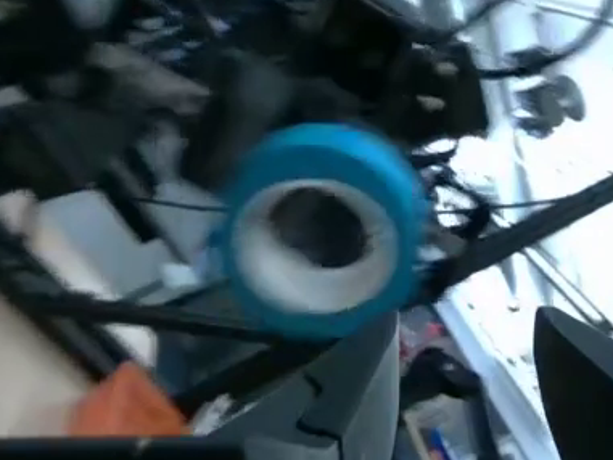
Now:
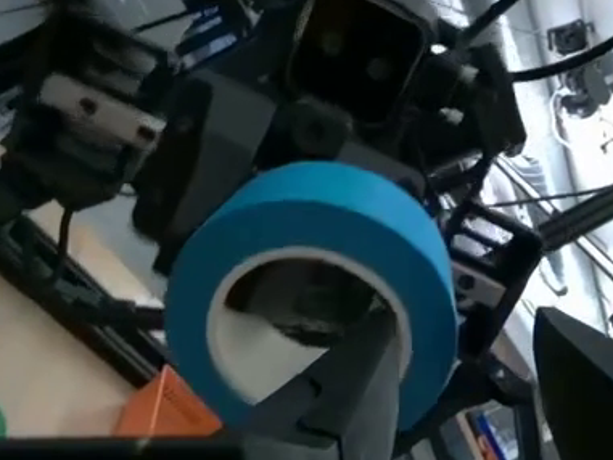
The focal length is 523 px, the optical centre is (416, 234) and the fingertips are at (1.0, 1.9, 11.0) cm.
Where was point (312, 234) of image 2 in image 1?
[331, 171]
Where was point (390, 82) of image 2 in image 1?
[382, 70]
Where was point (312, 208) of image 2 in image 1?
[330, 153]
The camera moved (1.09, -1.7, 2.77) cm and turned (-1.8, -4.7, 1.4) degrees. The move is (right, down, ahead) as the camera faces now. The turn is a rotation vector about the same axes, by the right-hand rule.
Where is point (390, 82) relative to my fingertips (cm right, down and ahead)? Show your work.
In image 1: (382, 70)
Lens distortion: small
With the camera's turn undone = (382, 70) rotated by (1.8, 4.7, -1.4) degrees = (421, 53)
Disparity in x = 421 - 390 = 31 px
Pixels from centre = 421 - 416 = 5 px
Depth = (focal length * move right - pixels from centre * move ahead) / disparity = (523 * 1.09 - 5 * 2.77) / 31 = (570.07 - 13.85) / 31 = 556.22 / 31 = 17.9 cm
Right of the camera = (x - centre x) * depth / focal length = (390 - 416) * 17.9 / 523 = -0.9 cm
Down from the camera = (y - centre y) * depth / focal length = (82 - 234) * 17.9 / 523 = -5.2 cm
From the fingertips = (right, down, depth) - fingertips = (-0.9, -5.2, 17.9) - (1.0, 1.9, 11.0) = (-1.9, -7.1, 6.9) cm
Is that point where the fingertips would close? no
